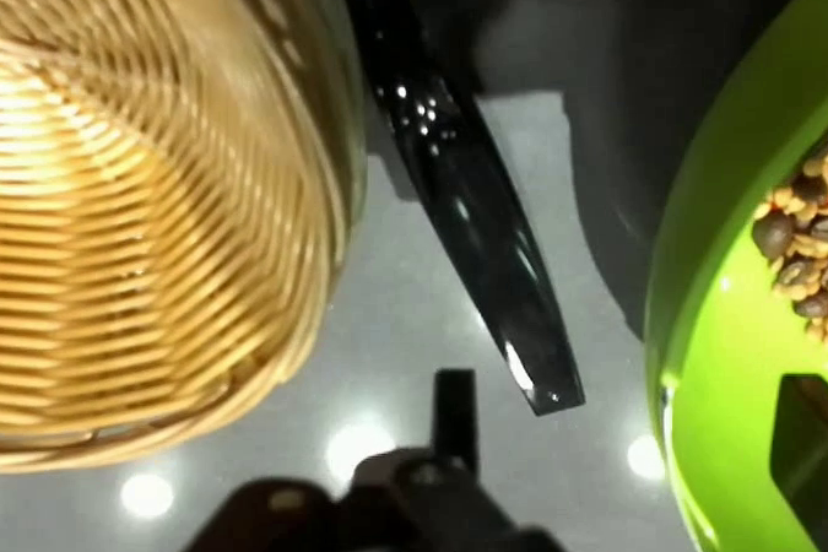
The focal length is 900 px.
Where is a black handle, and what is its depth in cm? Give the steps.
Pixel: (482, 233)
Opposite edges: (402, 162), (487, 129)
Size in pixels = sqrt((487 - 402)^2 + (162 - 129)^2) = 91 px
Actual size ≈ 2.2 cm
Distance from the camera = focal length * actual size / size in pixels = 900 * 2.2 / 91 = 21.8 cm
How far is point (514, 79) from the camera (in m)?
0.22
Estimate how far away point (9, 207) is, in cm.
22.0
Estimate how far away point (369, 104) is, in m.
0.22
